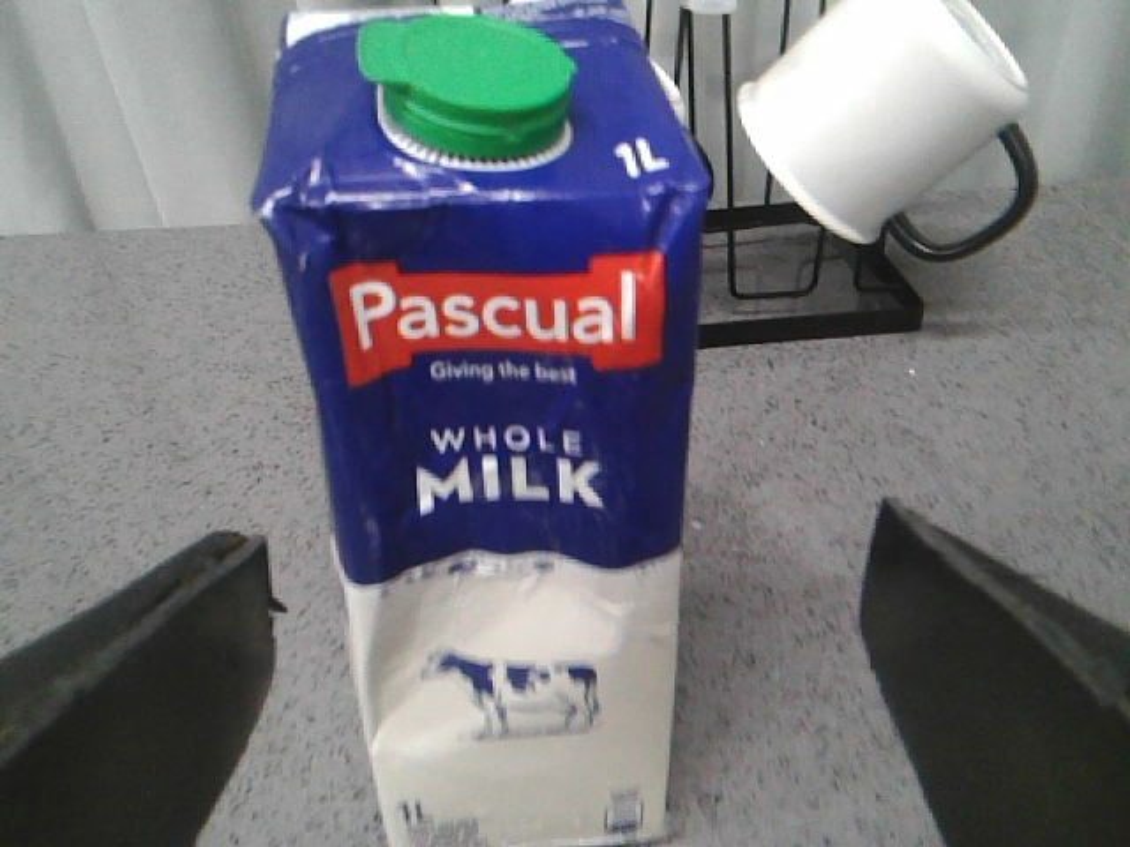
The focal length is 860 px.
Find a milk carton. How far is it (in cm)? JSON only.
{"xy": [481, 193], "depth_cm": 13.6}
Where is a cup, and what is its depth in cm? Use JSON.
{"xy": [892, 89], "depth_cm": 34.2}
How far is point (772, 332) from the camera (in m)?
0.435
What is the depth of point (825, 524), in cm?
33.3
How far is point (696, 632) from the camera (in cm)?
29.5
